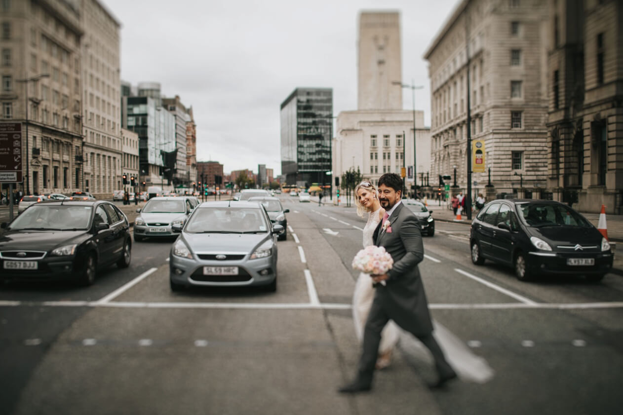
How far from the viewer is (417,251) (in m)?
3.92

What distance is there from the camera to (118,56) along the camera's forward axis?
9222 mm

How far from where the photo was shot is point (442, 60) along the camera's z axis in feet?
49.1

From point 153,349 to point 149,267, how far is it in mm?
6228

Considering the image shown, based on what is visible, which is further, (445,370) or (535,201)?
(535,201)

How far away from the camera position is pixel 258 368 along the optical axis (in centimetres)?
414

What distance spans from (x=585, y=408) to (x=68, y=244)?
7.48m

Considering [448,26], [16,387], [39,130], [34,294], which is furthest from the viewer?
[39,130]

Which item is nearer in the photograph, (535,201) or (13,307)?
(13,307)

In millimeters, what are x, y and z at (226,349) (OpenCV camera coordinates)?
(-846, 1408, 4695)

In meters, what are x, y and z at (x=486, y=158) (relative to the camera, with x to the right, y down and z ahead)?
(8.18, -2.28, 22.01)

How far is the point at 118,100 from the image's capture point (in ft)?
40.4

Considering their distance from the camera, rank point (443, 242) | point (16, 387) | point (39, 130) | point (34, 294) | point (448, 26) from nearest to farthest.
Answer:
point (16, 387)
point (448, 26)
point (34, 294)
point (39, 130)
point (443, 242)

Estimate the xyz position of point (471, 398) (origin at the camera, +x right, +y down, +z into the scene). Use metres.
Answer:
(1.20, 1.43, 3.54)

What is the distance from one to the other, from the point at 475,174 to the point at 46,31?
28.9 metres

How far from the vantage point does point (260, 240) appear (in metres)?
8.17

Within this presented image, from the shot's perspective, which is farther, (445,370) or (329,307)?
(329,307)

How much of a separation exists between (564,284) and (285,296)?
16.8 ft

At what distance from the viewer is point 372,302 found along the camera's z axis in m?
4.12

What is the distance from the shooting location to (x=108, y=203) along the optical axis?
10.3 meters

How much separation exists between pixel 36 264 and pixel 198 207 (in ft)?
9.71

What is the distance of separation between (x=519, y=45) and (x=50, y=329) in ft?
24.2

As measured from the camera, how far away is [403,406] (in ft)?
11.1
